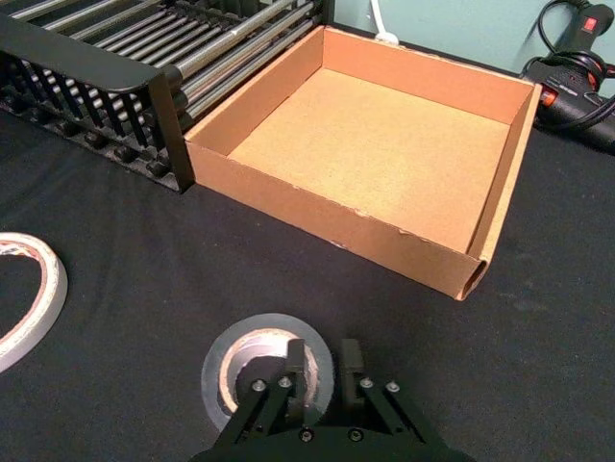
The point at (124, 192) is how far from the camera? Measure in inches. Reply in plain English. The point at (124, 192) sits 10.6 in from the camera.
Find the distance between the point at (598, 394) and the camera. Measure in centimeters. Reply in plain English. The point at (598, 394) lies at roughly 19.0 cm from the camera.
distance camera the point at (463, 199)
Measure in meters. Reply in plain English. Seen from the camera, the point at (463, 199) lies at a depth of 0.274 m.
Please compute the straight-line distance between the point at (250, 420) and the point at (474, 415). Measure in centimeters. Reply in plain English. Measured point to point, the point at (250, 420) and the point at (474, 415) are 11.2 cm apart.
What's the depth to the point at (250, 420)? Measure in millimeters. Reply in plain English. The point at (250, 420) lies at roughly 140 mm from the camera.
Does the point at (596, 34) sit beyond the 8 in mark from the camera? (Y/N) Y
